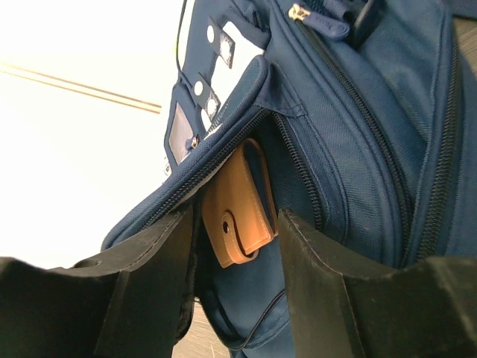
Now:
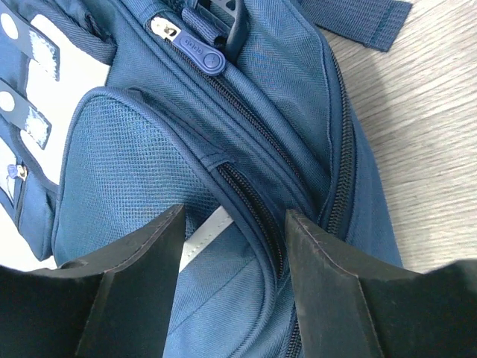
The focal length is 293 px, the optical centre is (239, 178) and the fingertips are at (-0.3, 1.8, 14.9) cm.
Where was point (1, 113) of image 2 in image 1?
[191, 98]
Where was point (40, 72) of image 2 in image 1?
[222, 64]
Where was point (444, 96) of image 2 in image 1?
out of view
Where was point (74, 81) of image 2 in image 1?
[240, 66]
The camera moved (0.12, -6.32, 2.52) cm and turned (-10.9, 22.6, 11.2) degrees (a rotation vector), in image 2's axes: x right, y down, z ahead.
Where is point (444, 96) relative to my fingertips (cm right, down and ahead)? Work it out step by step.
Match in image 1: out of view, so can't triangulate
Depth by eye ≈ 15.0 cm
Right of the camera ≈ 10.7 cm
Down from the camera ≈ -4.3 cm
From the fingertips = (right, down, depth) − fingertips = (10.7, -4.3, 15.0) − (-0.3, 1.8, 14.9) = (11.0, -6.1, 0.1) cm
Between the fingers? no
